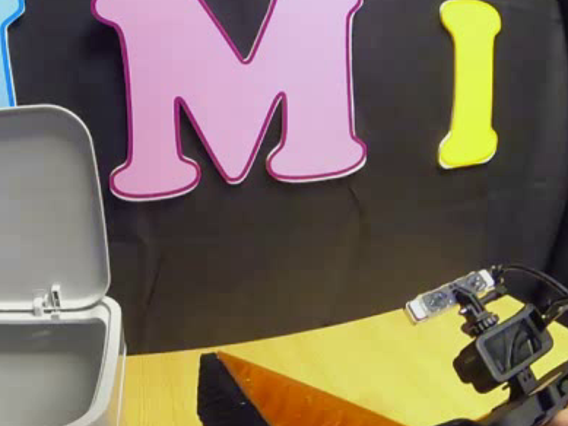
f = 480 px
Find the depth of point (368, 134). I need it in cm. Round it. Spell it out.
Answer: sixty-six centimetres
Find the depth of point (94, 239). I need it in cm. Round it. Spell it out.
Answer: thirty-five centimetres
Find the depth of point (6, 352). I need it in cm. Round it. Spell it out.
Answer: thirty-seven centimetres
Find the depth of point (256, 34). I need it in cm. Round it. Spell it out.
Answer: fifty-four centimetres
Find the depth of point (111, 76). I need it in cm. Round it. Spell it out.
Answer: fifty centimetres
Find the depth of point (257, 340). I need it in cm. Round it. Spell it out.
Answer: seventy-seven centimetres
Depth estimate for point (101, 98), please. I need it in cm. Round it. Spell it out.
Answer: fifty-one centimetres
